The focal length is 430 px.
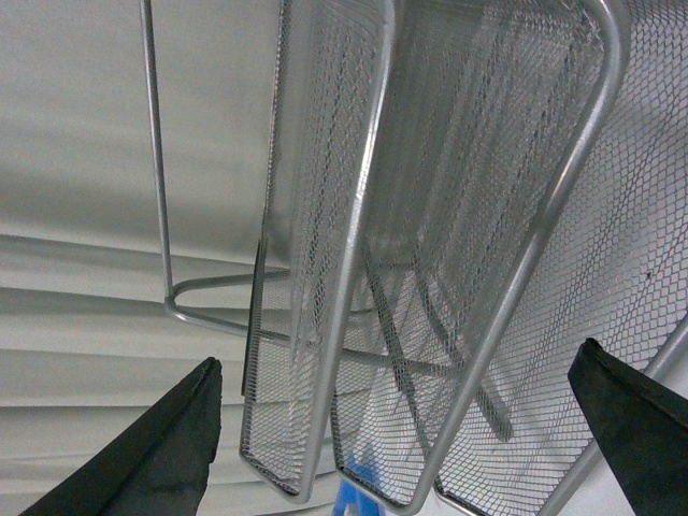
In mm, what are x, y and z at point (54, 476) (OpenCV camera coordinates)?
(-401, 295, 586)

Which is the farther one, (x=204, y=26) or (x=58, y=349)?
(x=58, y=349)

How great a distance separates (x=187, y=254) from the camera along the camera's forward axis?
48.2 cm

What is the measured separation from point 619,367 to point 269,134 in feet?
1.332

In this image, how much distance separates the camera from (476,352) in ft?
0.503

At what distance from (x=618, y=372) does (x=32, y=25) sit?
44.8 cm

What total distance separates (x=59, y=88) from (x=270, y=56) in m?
0.185

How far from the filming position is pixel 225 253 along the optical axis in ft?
1.616

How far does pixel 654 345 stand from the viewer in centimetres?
17.3

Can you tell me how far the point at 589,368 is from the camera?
0.309ft

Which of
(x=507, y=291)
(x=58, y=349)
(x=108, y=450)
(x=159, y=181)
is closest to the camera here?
(x=108, y=450)

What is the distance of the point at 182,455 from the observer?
0.079m

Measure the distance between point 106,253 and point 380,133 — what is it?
0.427 metres

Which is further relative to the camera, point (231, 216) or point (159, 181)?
point (231, 216)

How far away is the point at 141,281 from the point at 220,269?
86 millimetres

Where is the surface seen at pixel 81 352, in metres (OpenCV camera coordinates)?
(-0.308, 0.104, 0.497)

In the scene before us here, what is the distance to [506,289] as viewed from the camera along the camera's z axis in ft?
0.449

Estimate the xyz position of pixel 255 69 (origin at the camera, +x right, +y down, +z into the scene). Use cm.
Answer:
(-8.4, -18.3, 40.1)

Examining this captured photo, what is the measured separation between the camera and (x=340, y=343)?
15.0 centimetres

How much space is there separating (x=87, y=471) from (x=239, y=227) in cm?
43.0

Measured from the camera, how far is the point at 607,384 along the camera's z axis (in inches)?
3.47

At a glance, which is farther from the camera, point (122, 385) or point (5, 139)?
point (122, 385)

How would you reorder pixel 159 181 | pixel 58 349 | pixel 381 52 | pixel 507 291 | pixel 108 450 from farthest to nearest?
pixel 58 349, pixel 159 181, pixel 507 291, pixel 381 52, pixel 108 450
